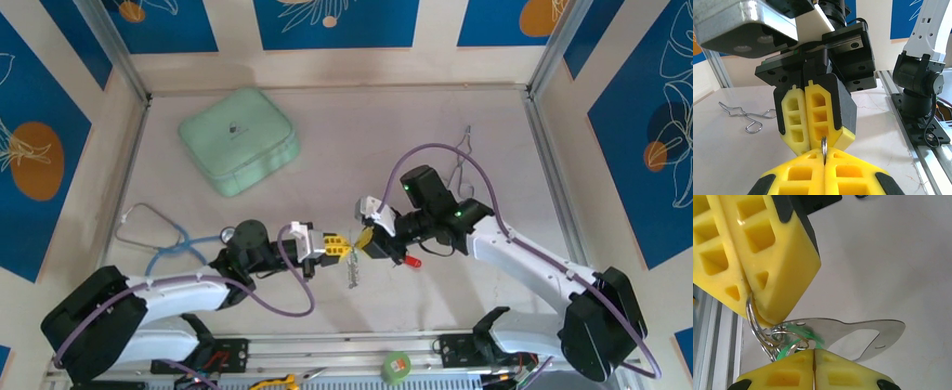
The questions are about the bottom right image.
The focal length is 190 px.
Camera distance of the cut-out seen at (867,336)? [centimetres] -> 24.4
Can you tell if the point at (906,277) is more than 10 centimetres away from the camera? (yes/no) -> yes
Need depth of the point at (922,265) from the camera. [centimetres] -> 27.4
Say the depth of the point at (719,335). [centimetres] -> 27.8
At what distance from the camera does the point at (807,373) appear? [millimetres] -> 68
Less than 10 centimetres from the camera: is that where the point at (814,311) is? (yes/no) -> no
